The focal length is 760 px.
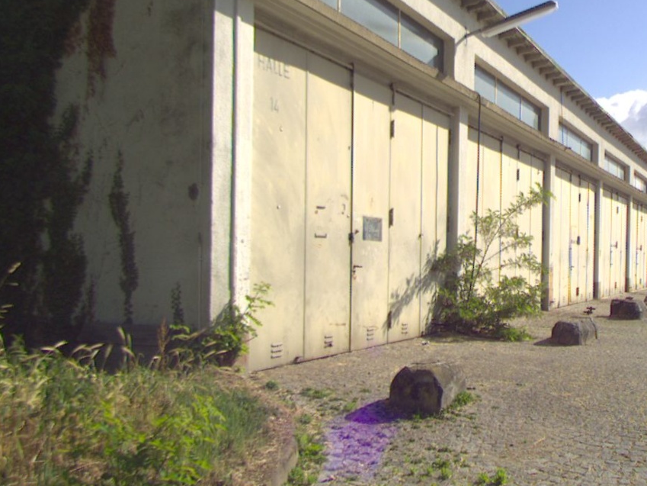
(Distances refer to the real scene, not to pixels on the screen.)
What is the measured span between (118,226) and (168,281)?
2.68 feet

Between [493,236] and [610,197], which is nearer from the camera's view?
[493,236]

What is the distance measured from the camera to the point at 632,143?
2697cm

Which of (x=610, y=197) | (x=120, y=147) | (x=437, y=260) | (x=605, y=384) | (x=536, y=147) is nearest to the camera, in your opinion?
(x=605, y=384)

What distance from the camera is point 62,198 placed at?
27.3ft

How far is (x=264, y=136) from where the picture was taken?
841 centimetres

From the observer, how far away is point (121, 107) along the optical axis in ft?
26.5

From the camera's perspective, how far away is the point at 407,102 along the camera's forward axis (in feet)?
37.3

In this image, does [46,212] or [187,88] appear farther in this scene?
[46,212]

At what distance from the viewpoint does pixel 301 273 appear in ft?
29.3

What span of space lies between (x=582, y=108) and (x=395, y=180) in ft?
38.4

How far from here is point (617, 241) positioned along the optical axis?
26.1 m

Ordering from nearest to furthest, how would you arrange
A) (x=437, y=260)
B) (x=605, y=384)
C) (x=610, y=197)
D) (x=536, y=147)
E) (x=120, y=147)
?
1. (x=605, y=384)
2. (x=120, y=147)
3. (x=437, y=260)
4. (x=536, y=147)
5. (x=610, y=197)

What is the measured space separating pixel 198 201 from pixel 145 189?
2.18 ft

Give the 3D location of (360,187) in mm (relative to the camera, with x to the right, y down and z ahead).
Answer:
(500, -705, 10095)

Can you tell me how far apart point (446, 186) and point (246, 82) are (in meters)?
5.51

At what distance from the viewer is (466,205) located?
13031 mm

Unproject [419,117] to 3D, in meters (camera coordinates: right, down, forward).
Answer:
(1.50, -1.87, 11.69)

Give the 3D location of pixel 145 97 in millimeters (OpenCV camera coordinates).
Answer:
(-1688, -1372, 7915)

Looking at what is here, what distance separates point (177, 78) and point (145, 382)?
2900 millimetres

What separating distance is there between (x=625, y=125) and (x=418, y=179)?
15759 millimetres

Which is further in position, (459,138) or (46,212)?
(459,138)

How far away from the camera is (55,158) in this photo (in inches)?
335
